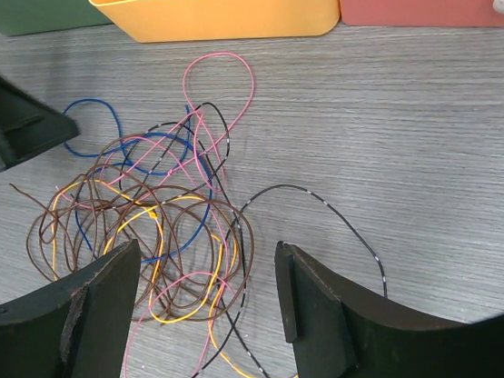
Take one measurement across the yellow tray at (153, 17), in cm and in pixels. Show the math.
Physical span: about 17.2 cm
Edge pixels: (107, 17), (339, 17)
Apparent span = 339 - 107 = 232 px
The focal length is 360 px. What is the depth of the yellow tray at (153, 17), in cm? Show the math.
Depth = focal length * physical span / apparent span = 360 * 17.2 / 232 = 26.7 cm
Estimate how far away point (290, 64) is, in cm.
26.2
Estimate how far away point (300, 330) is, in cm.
11.7
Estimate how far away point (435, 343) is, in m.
0.046
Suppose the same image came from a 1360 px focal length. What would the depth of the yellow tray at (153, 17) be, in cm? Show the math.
Depth = focal length * physical span / apparent span = 1360 * 17.2 / 232 = 100.8 cm
